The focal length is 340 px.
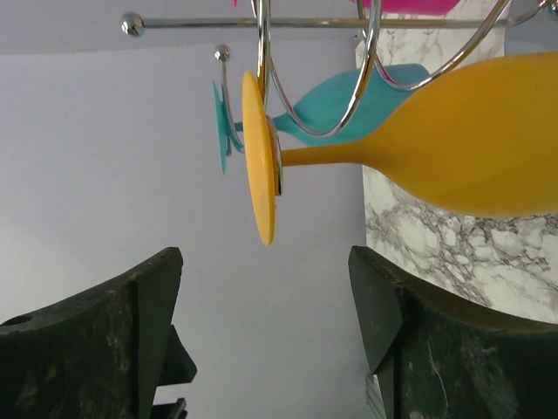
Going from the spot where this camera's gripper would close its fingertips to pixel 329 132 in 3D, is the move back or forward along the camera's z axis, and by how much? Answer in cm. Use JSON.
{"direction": "forward", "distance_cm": 7.0}

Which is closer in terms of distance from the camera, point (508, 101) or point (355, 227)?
point (508, 101)

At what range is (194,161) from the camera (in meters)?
0.706

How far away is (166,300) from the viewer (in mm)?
129

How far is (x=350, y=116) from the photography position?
0.198m

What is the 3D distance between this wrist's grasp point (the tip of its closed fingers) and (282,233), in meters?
0.580

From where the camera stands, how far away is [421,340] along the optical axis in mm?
78

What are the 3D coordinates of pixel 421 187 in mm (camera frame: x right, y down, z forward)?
(66, -11, 161)

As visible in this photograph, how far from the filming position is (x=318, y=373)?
0.756m

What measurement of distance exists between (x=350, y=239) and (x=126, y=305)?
2.226 feet

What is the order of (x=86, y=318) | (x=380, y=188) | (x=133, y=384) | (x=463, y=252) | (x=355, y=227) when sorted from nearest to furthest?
(x=86, y=318), (x=133, y=384), (x=463, y=252), (x=380, y=188), (x=355, y=227)

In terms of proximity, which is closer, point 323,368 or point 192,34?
point 192,34

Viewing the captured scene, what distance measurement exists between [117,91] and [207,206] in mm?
292

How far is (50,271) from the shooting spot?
689mm

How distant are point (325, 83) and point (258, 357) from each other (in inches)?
24.84

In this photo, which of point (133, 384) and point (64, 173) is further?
point (64, 173)

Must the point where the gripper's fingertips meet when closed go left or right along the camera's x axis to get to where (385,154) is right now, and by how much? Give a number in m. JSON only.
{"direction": "right", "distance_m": 0.055}

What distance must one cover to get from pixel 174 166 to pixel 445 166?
2.062ft

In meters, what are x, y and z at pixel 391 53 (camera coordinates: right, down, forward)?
(0.173, -0.246, 0.533)

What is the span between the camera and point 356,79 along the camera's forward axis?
0.864ft

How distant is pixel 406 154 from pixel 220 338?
0.674 meters

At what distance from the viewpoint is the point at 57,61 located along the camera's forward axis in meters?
0.672

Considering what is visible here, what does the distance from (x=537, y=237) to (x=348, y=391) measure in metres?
0.615

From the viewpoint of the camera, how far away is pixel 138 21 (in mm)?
199

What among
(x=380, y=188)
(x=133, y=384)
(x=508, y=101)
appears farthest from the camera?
(x=380, y=188)

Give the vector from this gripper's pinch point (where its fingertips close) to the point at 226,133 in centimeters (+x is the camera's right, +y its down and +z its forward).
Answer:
(-3.3, -7.6, 10.5)

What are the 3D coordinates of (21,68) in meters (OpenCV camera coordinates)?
(-0.508, -0.279, 0.665)
